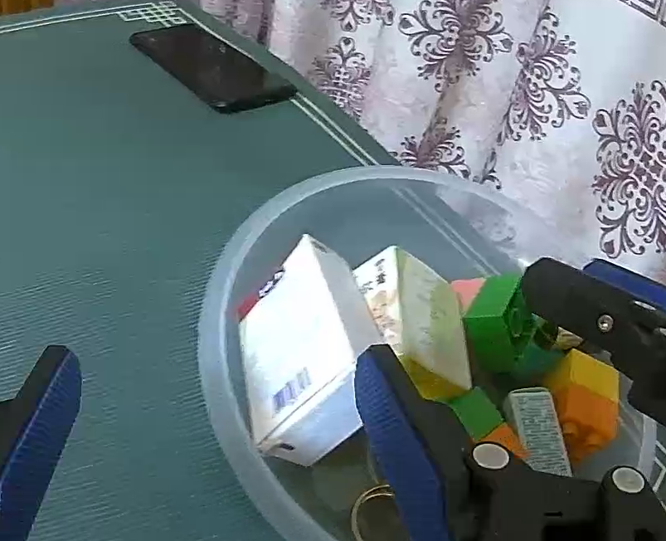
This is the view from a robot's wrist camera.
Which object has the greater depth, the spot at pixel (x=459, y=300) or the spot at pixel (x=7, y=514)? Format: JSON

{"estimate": "spot at pixel (x=459, y=300)"}

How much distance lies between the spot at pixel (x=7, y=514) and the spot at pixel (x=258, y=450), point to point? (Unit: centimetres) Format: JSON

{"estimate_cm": 10.5}

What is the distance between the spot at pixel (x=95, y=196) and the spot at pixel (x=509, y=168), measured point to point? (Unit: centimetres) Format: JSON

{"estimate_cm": 35.2}

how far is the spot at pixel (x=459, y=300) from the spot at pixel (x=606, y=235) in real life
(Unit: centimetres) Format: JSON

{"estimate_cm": 21.3}

